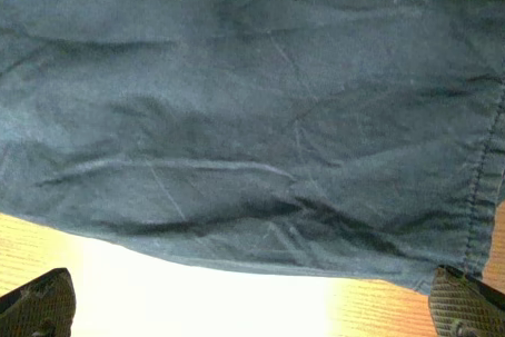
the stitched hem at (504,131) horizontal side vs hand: right
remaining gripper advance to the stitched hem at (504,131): 4.3 in
